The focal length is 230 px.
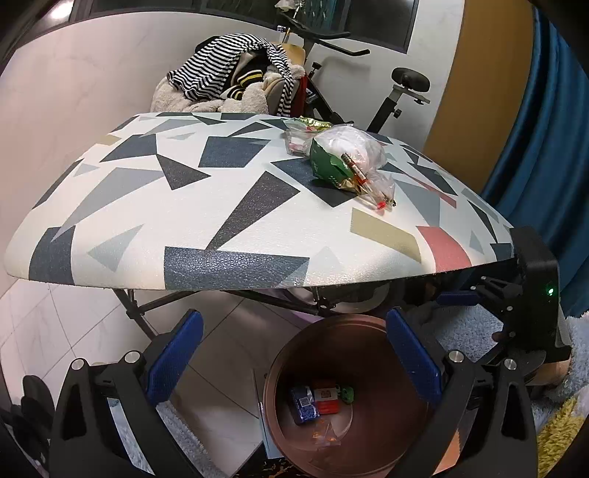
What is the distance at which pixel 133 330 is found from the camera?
528 millimetres

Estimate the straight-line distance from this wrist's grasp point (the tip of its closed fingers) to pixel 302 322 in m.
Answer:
0.581

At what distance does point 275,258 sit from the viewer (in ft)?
0.596

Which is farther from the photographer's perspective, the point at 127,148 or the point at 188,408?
the point at 188,408

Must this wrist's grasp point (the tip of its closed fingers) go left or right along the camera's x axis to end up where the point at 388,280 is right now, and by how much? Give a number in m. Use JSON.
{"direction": "right", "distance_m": 0.092}

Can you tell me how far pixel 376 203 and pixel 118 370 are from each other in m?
0.283

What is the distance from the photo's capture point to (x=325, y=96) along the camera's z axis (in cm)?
129.1

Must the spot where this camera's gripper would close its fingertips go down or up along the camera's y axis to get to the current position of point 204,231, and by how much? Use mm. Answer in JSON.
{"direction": "up", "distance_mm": 46}

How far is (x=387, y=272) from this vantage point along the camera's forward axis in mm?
201

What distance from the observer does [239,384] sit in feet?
1.640

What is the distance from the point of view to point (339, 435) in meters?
0.354

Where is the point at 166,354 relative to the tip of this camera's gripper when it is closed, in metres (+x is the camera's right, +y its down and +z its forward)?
(-0.048, 0.007, -0.061)

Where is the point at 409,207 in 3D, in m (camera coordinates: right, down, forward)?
(0.170, -0.053, 0.295)

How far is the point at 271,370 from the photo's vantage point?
0.821 feet

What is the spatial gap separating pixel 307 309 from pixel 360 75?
142.7cm

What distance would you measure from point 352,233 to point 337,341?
0.748ft

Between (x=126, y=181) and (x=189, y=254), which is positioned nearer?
(x=189, y=254)

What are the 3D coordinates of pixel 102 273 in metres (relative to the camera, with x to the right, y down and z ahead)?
(-0.158, 0.024, 0.138)

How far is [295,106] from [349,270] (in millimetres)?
1015

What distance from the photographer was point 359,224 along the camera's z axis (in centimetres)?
23.5

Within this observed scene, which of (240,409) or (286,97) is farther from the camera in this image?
(286,97)

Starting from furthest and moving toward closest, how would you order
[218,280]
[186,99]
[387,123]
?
[387,123] > [186,99] > [218,280]

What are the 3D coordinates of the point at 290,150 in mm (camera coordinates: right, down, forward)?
(-4, -156, 355)

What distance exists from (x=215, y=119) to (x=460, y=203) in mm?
598

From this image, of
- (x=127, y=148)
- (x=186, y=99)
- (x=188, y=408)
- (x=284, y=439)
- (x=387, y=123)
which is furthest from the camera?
(x=387, y=123)

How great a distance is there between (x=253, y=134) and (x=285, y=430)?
61.3 centimetres

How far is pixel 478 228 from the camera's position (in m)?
0.308
